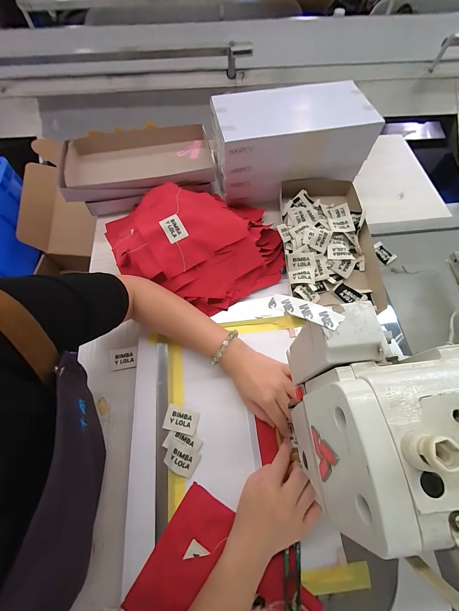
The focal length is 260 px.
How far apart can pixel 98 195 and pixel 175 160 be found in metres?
0.208

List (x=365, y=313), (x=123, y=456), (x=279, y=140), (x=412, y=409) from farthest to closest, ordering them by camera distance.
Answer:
(x=279, y=140), (x=123, y=456), (x=365, y=313), (x=412, y=409)

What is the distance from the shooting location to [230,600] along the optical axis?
0.890 feet

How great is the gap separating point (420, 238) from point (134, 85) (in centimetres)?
100.2

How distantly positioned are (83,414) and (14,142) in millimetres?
997

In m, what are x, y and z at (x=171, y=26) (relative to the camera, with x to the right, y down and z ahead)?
(-0.237, -1.138, 1.039)

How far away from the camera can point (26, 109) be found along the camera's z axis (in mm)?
856

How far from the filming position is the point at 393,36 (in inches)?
42.61

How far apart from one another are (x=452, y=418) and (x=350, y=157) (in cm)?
52.7

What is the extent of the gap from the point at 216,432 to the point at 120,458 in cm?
15.8

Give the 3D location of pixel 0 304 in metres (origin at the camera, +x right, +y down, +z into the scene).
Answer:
(-0.211, -0.001, 0.235)

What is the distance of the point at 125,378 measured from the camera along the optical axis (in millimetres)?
440

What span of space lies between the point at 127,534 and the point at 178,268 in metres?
0.433

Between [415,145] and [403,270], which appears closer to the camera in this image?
[403,270]

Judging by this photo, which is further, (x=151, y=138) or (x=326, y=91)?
(x=151, y=138)

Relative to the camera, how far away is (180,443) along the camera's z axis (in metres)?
0.373

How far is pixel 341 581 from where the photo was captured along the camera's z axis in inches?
12.28

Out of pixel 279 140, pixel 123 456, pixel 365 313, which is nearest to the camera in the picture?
pixel 365 313

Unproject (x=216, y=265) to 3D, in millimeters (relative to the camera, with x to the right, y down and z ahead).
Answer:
(-23, -72, 453)

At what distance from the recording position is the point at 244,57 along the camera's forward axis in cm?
84.7

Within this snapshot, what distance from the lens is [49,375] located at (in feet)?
0.883

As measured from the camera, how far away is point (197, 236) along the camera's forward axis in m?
0.445

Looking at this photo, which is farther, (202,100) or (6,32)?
(6,32)
